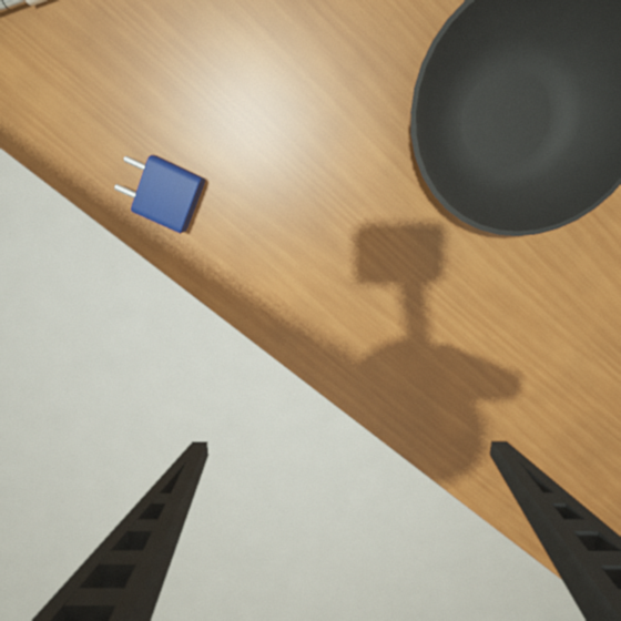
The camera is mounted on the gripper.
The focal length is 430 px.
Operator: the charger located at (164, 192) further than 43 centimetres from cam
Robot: No.
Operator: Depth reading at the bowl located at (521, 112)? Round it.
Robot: About 27 centimetres.
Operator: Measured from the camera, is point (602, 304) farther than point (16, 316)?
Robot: No.
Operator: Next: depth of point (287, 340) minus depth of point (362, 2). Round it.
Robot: About 6 centimetres.
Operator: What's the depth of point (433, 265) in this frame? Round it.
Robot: About 31 centimetres.
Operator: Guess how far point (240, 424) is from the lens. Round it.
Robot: About 119 centimetres.
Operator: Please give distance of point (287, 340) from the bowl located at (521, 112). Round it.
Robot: About 22 centimetres.
